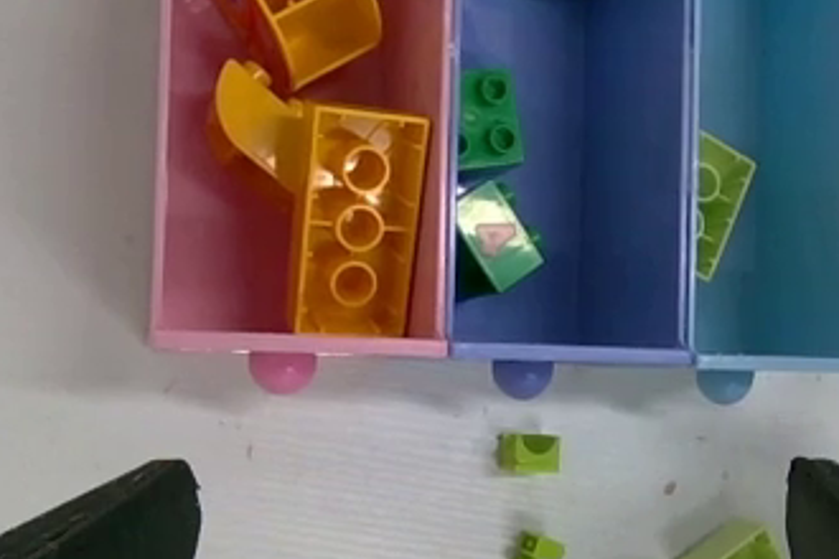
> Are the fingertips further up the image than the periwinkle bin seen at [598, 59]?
No.
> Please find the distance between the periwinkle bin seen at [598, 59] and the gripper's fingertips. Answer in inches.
I'd put it at 9.2 inches.
